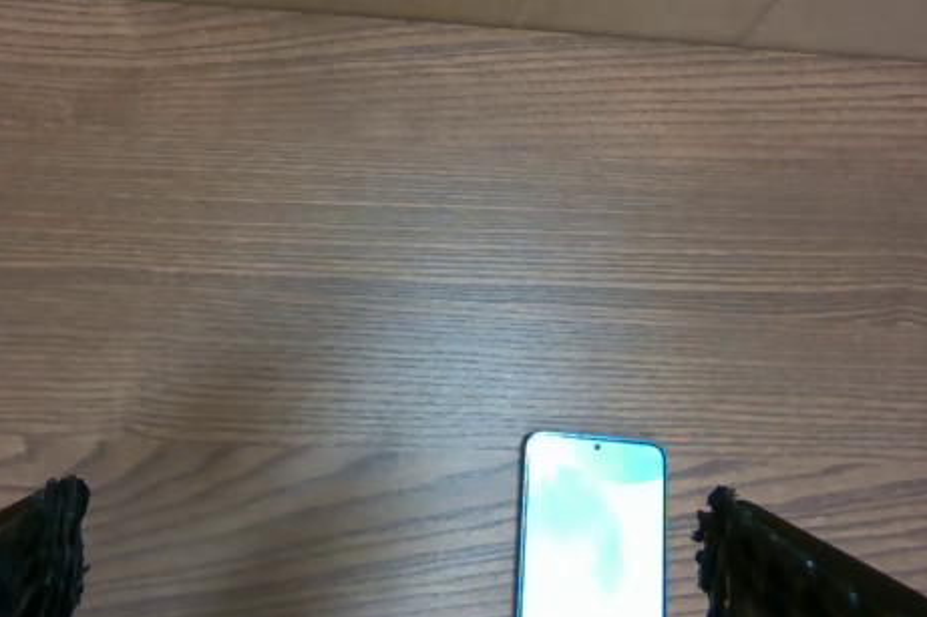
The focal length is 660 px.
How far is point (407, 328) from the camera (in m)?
0.36
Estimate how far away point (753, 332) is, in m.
0.37
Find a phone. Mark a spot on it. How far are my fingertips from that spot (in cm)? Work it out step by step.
Where the fingertips would meet: pixel (393, 527), depth ≈ 9.5 cm
Phone: pixel (592, 523), depth ≈ 33.4 cm
Forward = object depth - fingertip depth = 33.4 - 9.5 = 23.9 cm
Right of the fingertips ≈ 9.9 cm
Down from the fingertips ≈ 8.2 cm
Distance = √(forward² + right² + down²) = √(23.9² + 9.9² + 8.2²) = 27.1 cm
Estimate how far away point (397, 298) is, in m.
0.36
